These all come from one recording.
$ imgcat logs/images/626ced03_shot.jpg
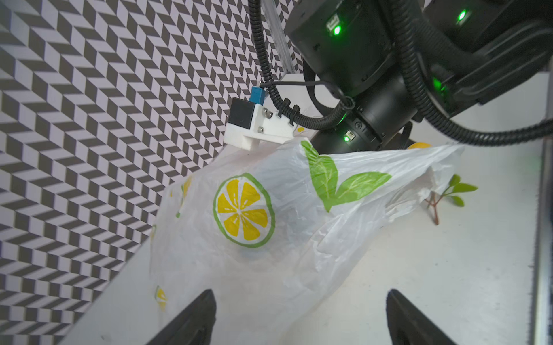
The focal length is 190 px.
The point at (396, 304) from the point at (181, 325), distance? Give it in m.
Around 0.082m
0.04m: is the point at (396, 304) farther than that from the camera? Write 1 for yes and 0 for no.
1
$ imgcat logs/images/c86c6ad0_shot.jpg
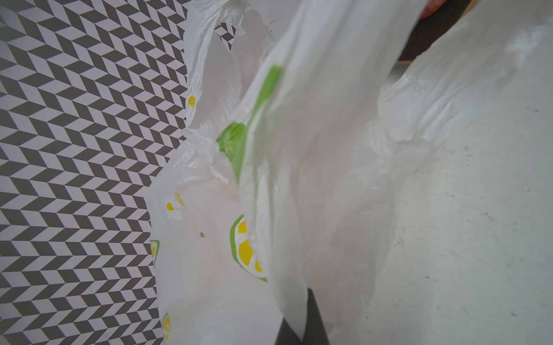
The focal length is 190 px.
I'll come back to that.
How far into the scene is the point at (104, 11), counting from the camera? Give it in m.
Around 0.383m
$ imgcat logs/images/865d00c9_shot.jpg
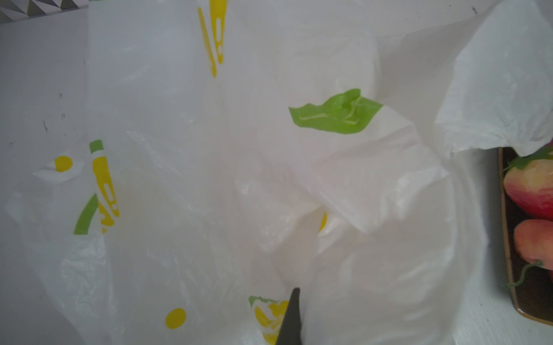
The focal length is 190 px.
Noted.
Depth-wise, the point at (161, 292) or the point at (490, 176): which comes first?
The point at (161, 292)
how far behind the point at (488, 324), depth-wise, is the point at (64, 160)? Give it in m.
Around 0.034m
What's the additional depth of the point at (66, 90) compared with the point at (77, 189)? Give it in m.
Around 0.032m
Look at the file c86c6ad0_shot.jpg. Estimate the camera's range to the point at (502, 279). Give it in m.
Around 0.121m
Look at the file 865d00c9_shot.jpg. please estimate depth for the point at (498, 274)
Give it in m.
Around 0.196m
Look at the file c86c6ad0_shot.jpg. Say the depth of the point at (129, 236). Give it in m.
Around 0.440m
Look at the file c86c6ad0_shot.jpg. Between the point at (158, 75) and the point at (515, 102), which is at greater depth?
The point at (158, 75)
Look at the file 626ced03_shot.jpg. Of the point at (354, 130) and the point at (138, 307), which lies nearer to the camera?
The point at (354, 130)
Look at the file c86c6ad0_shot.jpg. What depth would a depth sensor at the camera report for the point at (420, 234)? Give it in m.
Around 0.153m
